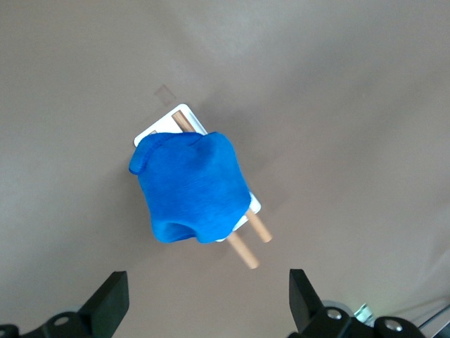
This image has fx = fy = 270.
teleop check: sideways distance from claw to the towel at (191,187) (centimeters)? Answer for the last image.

Left by 2.9cm

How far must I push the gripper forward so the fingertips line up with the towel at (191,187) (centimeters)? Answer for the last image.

14.1cm

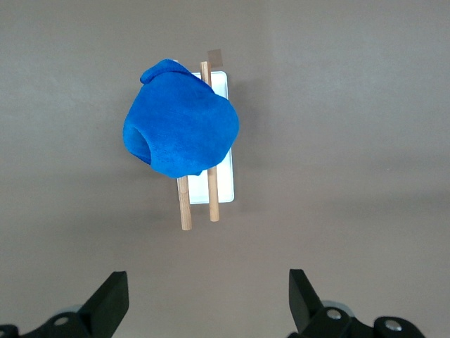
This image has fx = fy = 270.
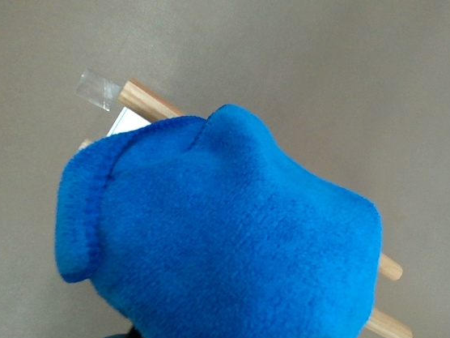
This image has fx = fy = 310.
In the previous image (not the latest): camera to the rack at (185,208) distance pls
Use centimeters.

40.0cm

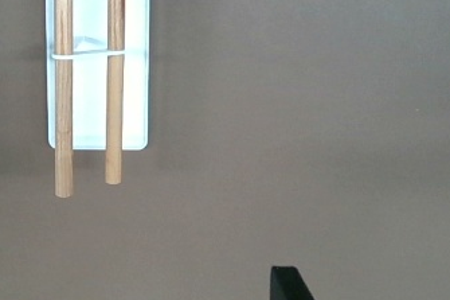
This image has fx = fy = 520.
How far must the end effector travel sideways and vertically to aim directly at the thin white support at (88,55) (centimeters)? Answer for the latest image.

Left by 4.5cm, up by 5.9cm

